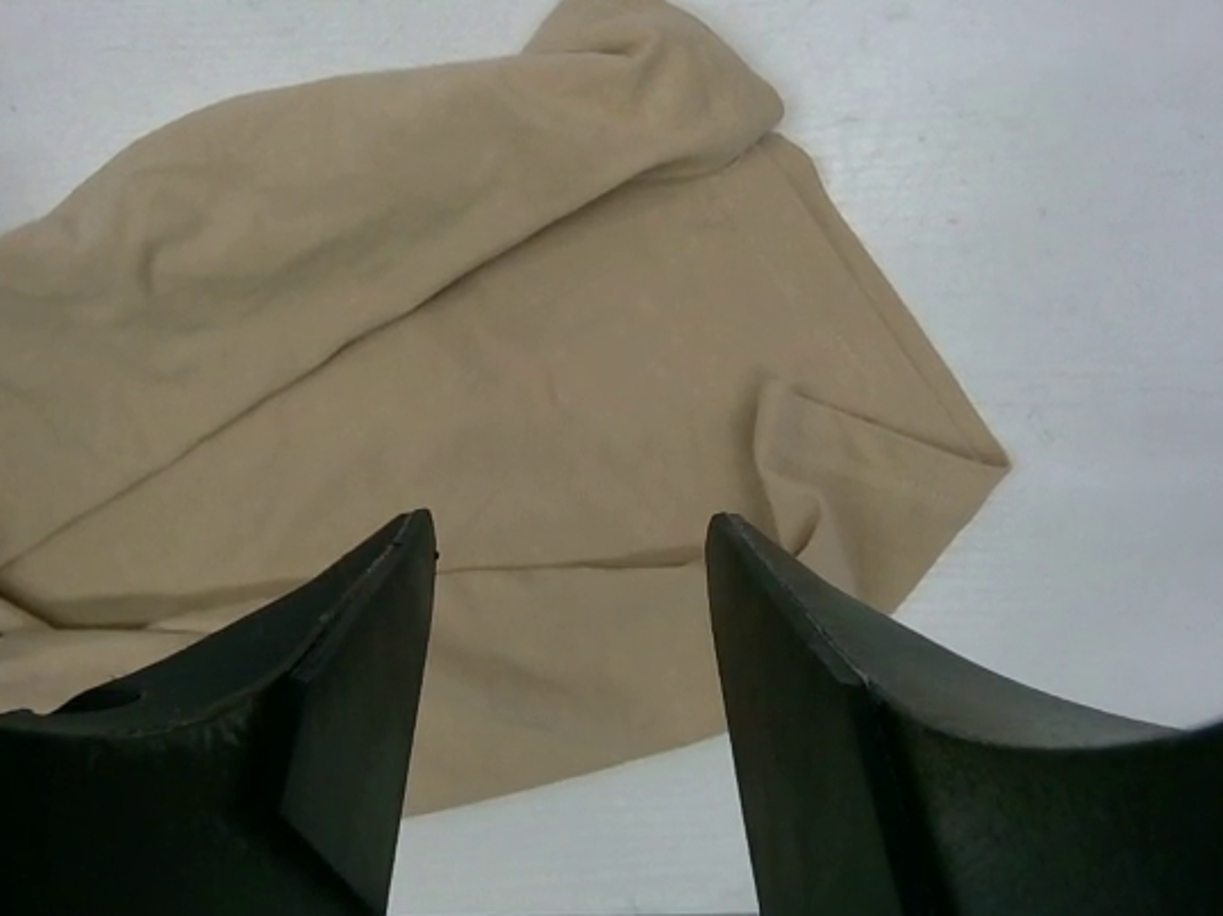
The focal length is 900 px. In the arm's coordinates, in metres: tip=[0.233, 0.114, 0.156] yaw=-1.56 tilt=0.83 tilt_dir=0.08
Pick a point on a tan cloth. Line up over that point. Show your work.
Tan cloth: at (530, 294)
Going straight down, the gripper lands at: (608, 459)
Gap right in the image ≈ -0.024 m
Gap up in the image ≈ 0.053 m
Image right, in the arm's axes = (cos(yaw), sin(yaw)) = (cos(-1.56), sin(-1.56)) = (0.011, -1.000)
Image up, in the arm's axes = (-sin(yaw), cos(yaw)) = (1.000, 0.011)
Move = gap right * image right + gap up * image up = -0.024 * (0.011, -1.000) + 0.053 * (1.000, 0.011) = (0.053, 0.025) m
Target = tip + move = (0.233, 0.114) + (0.053, 0.025) = (0.286, 0.139) m
Distance to move = sqrt(0.053^2 + 0.025^2) = 0.059 m
Already lined up (within 0.02 m)? 0.059 >= 0.02, so no
